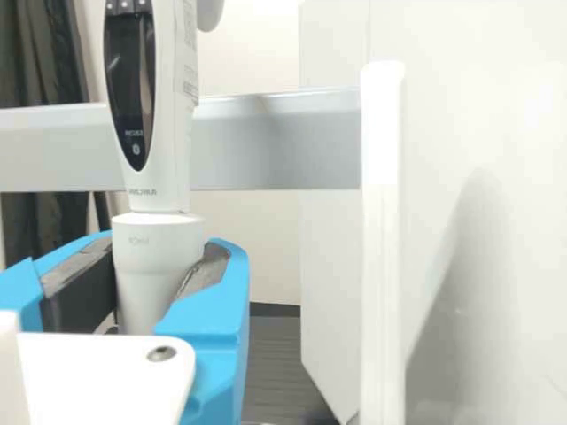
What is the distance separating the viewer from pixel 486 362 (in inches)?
9.22

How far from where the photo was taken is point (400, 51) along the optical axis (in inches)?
11.01

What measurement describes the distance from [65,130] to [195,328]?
20.2 cm

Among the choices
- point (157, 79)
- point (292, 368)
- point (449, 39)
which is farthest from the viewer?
point (292, 368)

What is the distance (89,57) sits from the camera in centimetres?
102.3

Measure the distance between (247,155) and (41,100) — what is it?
1.08 m

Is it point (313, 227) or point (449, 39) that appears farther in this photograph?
point (313, 227)

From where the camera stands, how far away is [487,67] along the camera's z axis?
21.2 centimetres

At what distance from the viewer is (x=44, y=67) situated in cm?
103.2

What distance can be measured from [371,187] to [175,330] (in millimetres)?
135

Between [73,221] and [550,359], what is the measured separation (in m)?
1.18

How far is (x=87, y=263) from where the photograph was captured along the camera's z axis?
0.10m

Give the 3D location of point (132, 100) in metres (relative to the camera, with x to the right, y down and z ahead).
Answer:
(-0.040, -0.029, 0.102)

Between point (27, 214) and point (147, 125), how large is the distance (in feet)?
4.11

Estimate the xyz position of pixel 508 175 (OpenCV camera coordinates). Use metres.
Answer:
(0.117, -0.019, 0.206)

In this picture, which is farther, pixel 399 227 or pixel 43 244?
pixel 43 244

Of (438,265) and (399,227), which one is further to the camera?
(438,265)

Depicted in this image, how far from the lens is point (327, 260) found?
0.42 meters

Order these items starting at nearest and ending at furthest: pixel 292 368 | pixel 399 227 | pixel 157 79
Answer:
1. pixel 157 79
2. pixel 399 227
3. pixel 292 368

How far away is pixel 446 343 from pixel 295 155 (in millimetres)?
171

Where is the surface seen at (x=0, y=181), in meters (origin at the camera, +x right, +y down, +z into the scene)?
(-0.182, -0.019, 0.249)

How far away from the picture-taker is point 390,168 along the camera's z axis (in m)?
0.19

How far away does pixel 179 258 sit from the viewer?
0.357 feet
